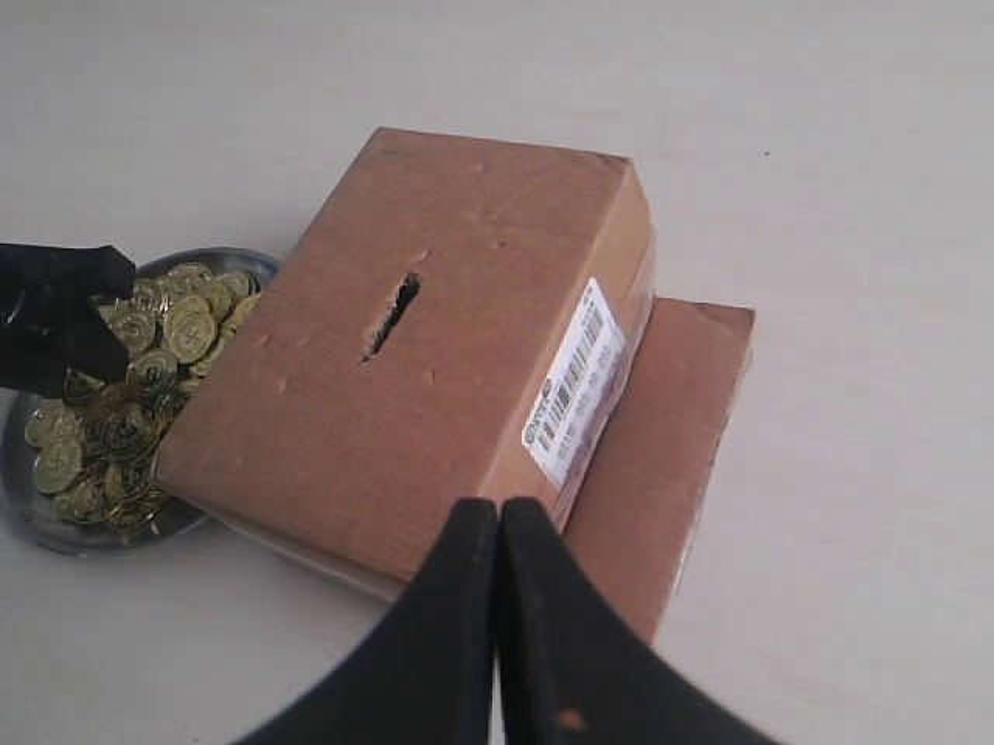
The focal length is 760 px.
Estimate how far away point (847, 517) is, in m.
0.324
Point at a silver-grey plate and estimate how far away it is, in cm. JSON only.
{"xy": [28, 512], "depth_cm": 42.3}
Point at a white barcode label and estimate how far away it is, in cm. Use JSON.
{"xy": [581, 371], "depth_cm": 30.5}
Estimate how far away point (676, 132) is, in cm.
47.2
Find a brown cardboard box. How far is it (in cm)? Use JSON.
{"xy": [432, 342], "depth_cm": 29.3}
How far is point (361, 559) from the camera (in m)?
0.254
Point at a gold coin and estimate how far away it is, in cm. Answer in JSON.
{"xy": [59, 461], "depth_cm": 44.0}
